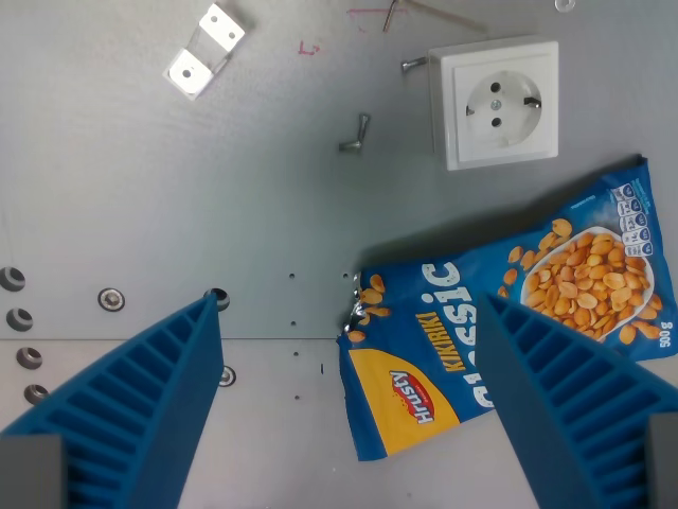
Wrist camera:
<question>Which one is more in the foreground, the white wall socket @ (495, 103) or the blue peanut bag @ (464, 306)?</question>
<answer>I'd say the white wall socket.</answer>
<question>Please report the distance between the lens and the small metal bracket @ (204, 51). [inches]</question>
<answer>Looks like 15.9 in.</answer>
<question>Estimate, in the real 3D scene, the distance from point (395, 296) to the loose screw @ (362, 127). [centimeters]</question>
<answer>I'd say 11.8 cm.</answer>
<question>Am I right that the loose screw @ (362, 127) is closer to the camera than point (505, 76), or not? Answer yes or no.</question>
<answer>no</answer>
